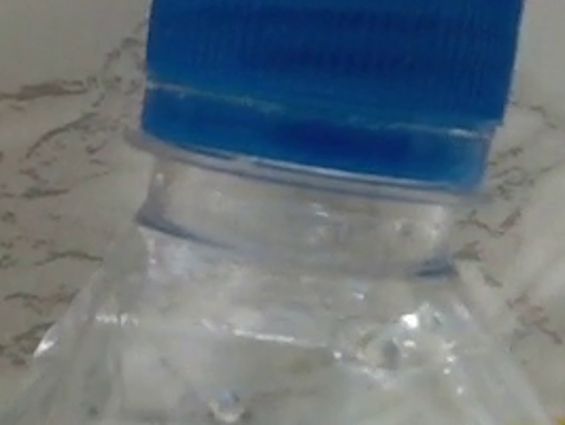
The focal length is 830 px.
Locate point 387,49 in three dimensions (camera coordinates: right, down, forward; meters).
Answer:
(0.010, -0.015, 0.081)

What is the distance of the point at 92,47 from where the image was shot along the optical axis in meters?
0.099

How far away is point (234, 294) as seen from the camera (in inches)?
3.98

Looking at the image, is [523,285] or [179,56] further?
[523,285]

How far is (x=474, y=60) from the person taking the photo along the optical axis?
0.281 ft

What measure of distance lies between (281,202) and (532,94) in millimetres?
38

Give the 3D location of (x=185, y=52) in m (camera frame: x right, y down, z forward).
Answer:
(-0.010, -0.016, 0.085)

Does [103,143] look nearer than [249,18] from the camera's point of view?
No

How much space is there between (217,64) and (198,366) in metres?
0.036

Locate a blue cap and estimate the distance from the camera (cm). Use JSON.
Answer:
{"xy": [334, 41], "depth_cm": 8.0}

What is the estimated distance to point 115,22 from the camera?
0.099 metres

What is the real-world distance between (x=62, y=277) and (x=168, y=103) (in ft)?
0.096

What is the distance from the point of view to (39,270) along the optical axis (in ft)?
0.336

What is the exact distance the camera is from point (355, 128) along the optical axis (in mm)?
85

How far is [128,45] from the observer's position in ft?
0.328

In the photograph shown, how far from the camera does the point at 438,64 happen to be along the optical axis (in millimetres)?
83

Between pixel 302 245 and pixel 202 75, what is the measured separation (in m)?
0.027
